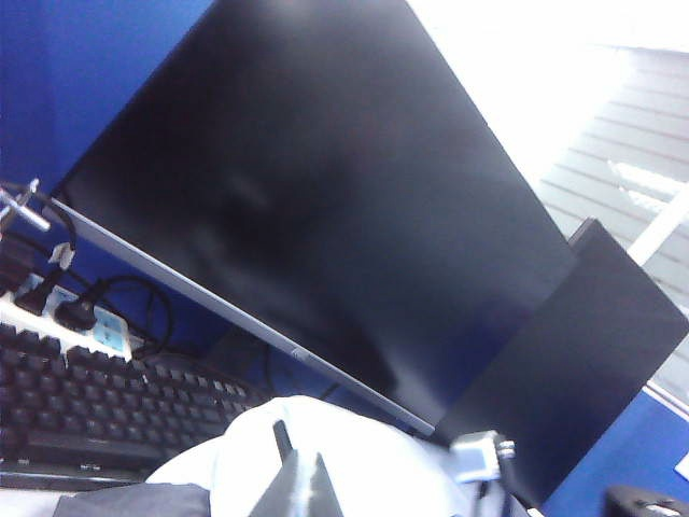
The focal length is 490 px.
The distance from the camera to the surface at (636, 228) comes out to 103.0 cm.
By my estimate, the surface at (661, 98) is 107.2 cm from the camera.
The surface at (543, 147) sits deeper in the scene than the surface at (333, 354), by 52.3 cm.
The camera depth at the surface at (418, 257) is 60.9 cm.
